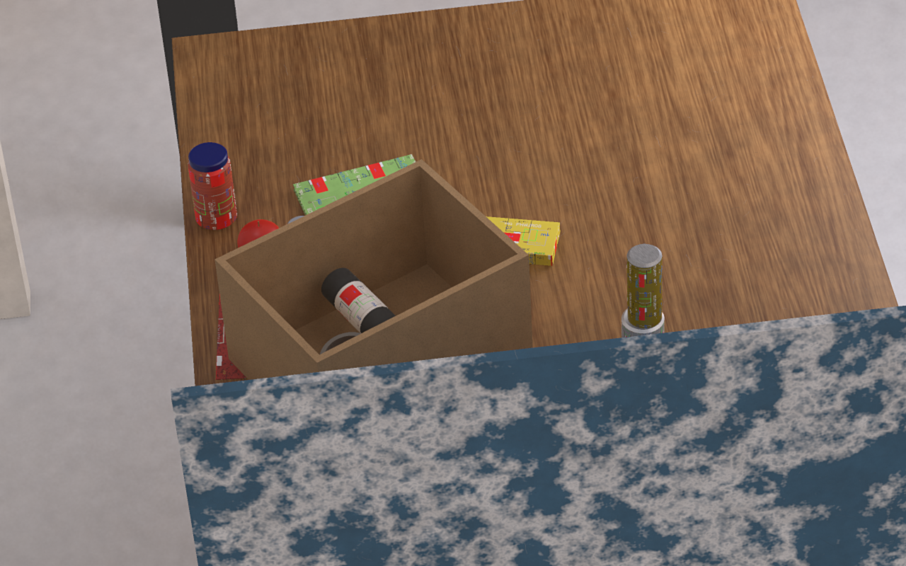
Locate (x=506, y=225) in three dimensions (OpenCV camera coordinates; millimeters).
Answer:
(91, -98, 4962)

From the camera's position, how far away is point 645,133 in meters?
5.163

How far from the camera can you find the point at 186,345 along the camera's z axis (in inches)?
242.15

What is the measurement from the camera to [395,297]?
4.871 metres

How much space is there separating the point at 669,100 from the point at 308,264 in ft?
2.747

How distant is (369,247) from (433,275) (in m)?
0.144

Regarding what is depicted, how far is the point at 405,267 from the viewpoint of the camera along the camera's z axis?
490.1 cm

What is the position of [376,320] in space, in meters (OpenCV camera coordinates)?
(-0.123, 0.060, 4.674)

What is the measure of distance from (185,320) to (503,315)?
1.686m

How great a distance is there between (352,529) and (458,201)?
2.067 feet

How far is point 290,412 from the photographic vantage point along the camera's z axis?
13.747 feet

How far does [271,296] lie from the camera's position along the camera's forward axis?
15.567ft

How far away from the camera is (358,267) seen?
4.830 metres

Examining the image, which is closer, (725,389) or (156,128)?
(725,389)

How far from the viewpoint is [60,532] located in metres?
5.769

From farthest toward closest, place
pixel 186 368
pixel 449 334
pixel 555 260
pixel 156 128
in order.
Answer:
pixel 156 128
pixel 186 368
pixel 555 260
pixel 449 334

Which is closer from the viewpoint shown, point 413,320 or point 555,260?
point 413,320
